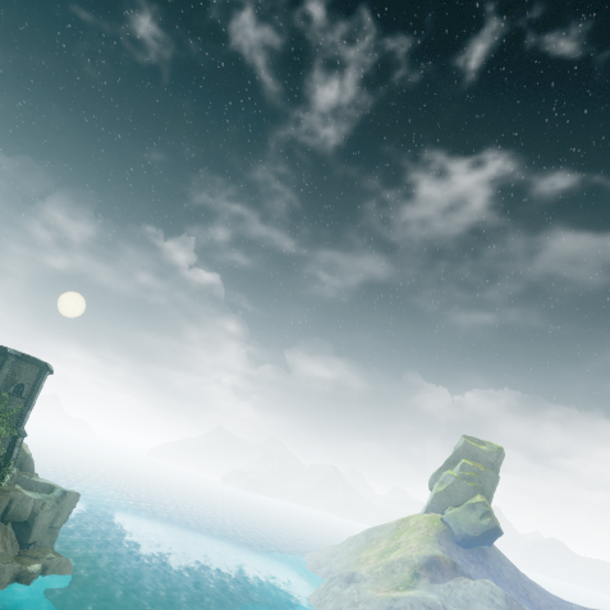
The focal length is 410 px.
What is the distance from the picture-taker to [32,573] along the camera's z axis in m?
25.3

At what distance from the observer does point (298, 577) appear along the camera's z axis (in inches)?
2243

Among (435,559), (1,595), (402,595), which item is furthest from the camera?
(435,559)

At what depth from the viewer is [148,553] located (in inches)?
2525

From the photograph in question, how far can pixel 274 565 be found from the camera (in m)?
64.7

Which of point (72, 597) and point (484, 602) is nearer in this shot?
point (484, 602)

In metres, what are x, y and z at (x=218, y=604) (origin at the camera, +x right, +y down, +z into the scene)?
(-11.26, 38.32, 48.95)

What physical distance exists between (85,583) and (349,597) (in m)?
35.0

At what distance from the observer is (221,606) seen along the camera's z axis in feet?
157

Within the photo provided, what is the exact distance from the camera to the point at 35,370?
31.2 m

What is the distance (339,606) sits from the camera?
38.2 m

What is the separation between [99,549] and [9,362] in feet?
181

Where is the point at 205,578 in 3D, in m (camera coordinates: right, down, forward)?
(-15.82, 43.04, 60.11)

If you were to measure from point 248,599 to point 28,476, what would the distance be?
3584cm

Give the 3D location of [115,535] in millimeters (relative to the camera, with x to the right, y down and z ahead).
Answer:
(-35650, 43400, 70776)

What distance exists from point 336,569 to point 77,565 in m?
38.3

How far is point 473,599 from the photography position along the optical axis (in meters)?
40.1

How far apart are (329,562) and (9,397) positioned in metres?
54.4

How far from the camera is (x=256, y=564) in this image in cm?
6544

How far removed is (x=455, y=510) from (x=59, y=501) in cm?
5318

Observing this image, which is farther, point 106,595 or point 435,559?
point 106,595

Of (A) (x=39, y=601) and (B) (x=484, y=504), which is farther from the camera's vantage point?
(B) (x=484, y=504)

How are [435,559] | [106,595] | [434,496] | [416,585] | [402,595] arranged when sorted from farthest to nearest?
[434,496] > [106,595] > [435,559] > [416,585] > [402,595]
